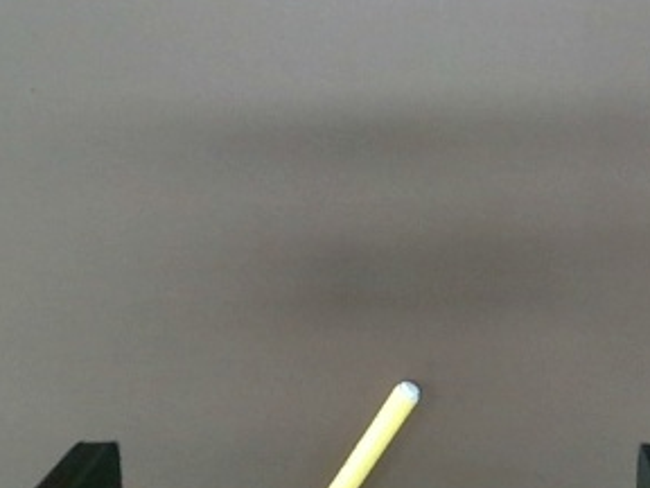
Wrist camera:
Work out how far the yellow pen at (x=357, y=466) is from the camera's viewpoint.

Close to 56.2 cm.

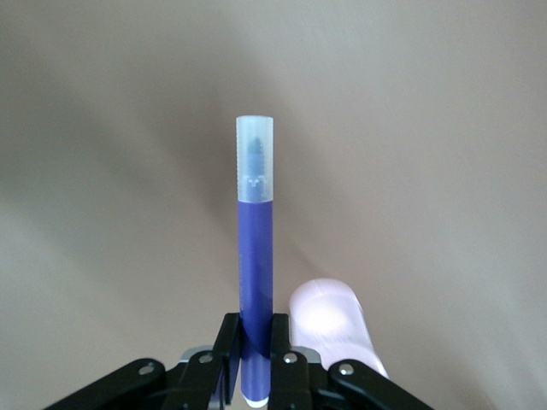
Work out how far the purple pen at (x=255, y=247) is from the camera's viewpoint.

Close to 14.0 cm.

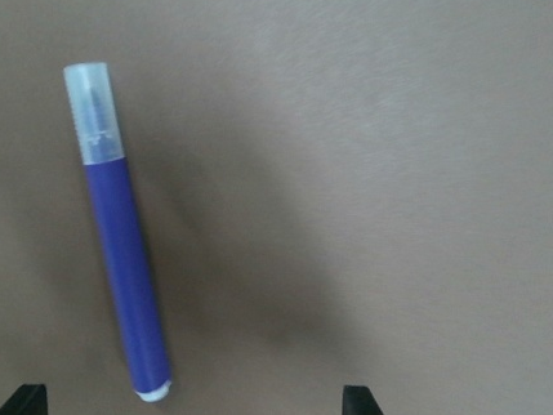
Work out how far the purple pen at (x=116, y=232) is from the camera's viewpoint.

Close to 18.5 cm.

